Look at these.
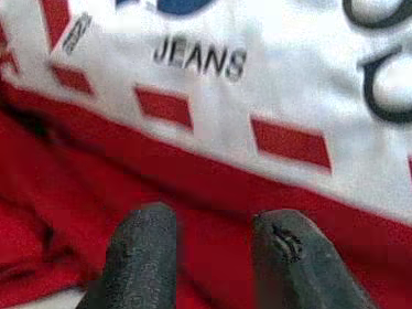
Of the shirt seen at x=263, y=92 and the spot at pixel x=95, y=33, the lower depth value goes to the shirt seen at x=263, y=92.
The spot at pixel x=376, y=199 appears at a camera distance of 136 millimetres.
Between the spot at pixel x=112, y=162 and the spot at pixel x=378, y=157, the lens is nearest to the spot at pixel x=378, y=157.
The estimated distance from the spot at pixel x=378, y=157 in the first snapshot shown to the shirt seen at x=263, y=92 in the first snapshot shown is 41 millimetres.
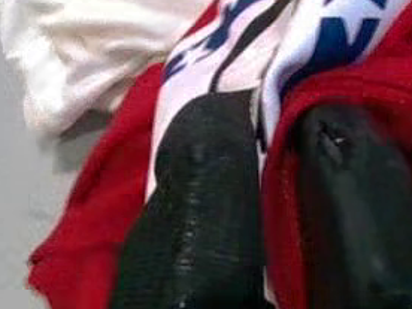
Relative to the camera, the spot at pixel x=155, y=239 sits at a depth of 65 millimetres.
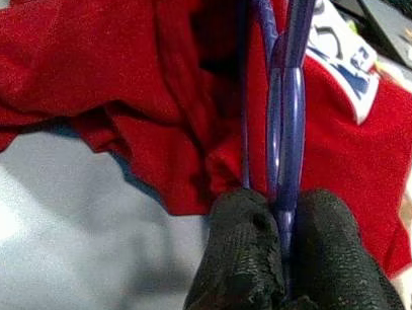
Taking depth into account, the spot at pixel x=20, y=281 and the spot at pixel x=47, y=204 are 42 millimetres apart.
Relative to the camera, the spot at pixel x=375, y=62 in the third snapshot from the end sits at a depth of 134 millimetres.
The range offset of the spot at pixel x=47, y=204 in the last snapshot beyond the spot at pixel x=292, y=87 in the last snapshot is 118 millimetres.
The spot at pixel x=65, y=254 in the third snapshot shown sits 186 millimetres from the camera.
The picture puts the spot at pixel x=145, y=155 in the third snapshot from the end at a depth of 184 millimetres.
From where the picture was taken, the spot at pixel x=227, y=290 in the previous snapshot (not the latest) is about 60 millimetres away.
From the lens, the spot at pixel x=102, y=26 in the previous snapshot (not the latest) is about 303 millimetres away.
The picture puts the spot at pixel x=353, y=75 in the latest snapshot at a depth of 215 millimetres.
